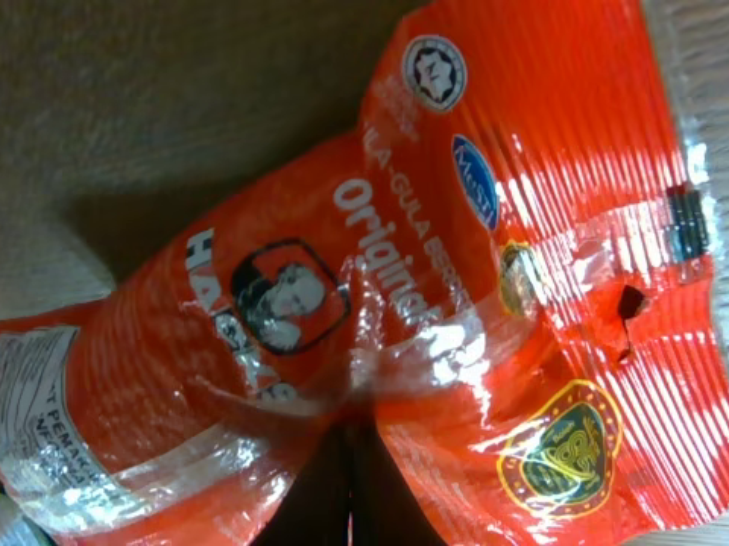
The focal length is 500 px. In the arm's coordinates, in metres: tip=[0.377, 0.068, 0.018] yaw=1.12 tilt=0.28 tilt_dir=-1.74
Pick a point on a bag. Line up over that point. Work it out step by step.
Bag: pixel (369, 288)
Where the gripper would land: (380, 364)
Offset right in the picture ≈ 0.003 m
Offset up in the picture ≈ 0.035 m
Picture right, in the arm's axes = (cos(yaw), sin(yaw)) = (cos(1.12), sin(1.12)) = (0.436, 0.900)
Picture up, in the arm's axes = (-sin(yaw), cos(yaw)) = (-0.900, 0.436)
Move = offset right × picture right + offset up × picture up = 0.003 × (0.436, 0.900) + 0.035 × (-0.900, 0.436) = (-0.030, 0.018) m
Target = tip + move = (0.377, 0.068) + (-0.030, 0.018) = (0.347, 0.086) m
Distance to move = √((-0.030)² + 0.018²) = 0.035 m
Already lined up (within 0.02 m)? 0.035 ≥ 0.02, so no
